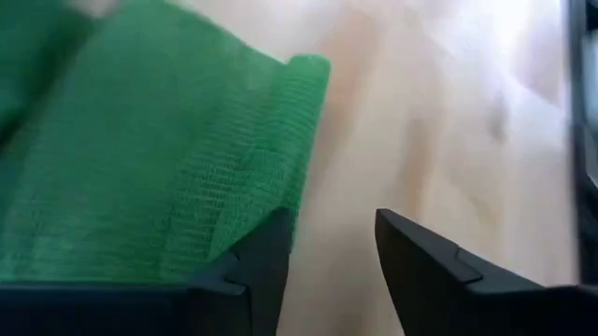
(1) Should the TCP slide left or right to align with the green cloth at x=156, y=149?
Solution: left
